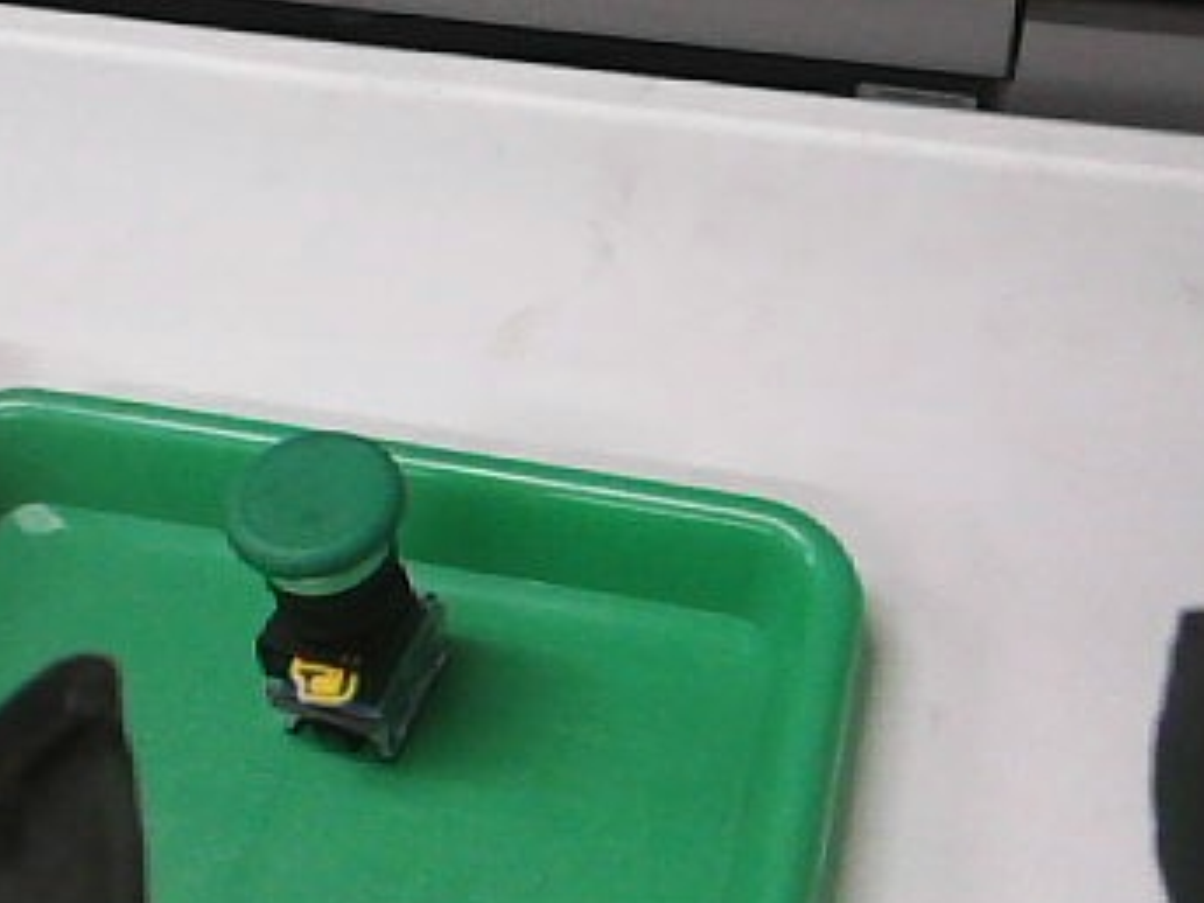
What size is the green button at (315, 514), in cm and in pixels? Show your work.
Real size ≈ 3.6 cm
Edges: (229, 514), (400, 514)
Size in pixels = 400 - 229 = 171 px
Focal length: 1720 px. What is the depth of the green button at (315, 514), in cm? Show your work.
Distance from the camera = focal length · real size / size in pixels = 1720 · 3.6 / 171 = 36.2 cm
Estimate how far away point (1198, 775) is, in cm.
10.6
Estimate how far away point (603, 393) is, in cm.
48.7
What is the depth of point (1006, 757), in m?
0.404
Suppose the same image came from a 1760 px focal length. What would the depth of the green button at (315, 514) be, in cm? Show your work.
Distance from the camera = focal length · real size / size in pixels = 1760 · 3.6 / 171 = 37.1 cm
